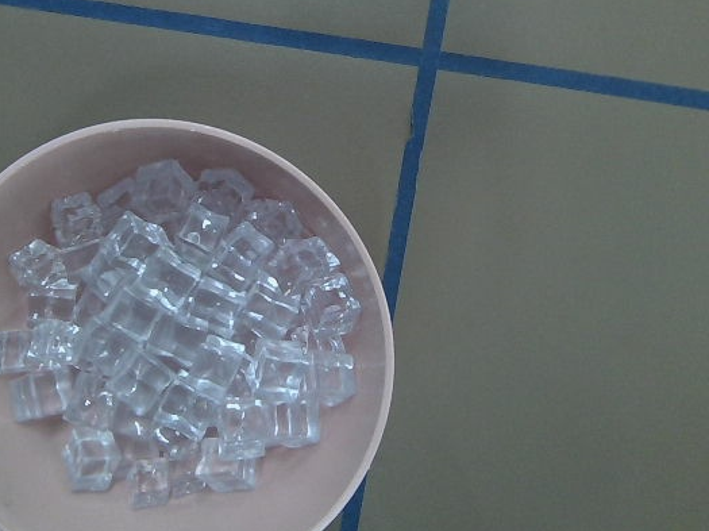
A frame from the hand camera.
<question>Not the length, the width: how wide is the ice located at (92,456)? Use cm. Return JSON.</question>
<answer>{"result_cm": 2.8}</answer>
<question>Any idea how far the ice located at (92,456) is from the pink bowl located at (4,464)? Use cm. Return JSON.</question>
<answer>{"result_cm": 4.1}</answer>
